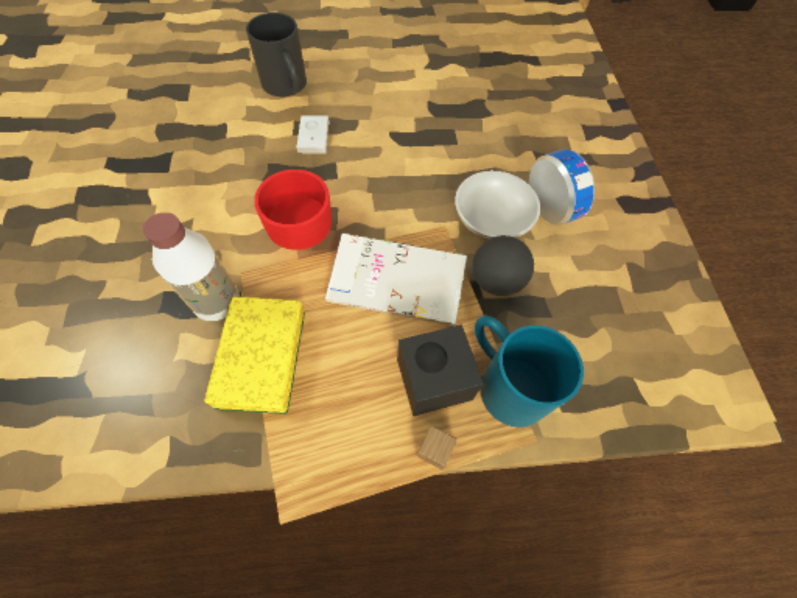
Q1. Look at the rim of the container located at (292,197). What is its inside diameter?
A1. Around 77 millimeters.

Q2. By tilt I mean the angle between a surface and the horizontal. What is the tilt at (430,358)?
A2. Around 0 deg.

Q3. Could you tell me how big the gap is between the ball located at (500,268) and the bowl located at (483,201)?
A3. Around 11 millimeters.

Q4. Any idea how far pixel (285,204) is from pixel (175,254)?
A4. Around 193 millimeters.

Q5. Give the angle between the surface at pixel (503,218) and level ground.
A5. Around 0 deg.

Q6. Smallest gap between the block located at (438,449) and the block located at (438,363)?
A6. Around 17 millimeters.

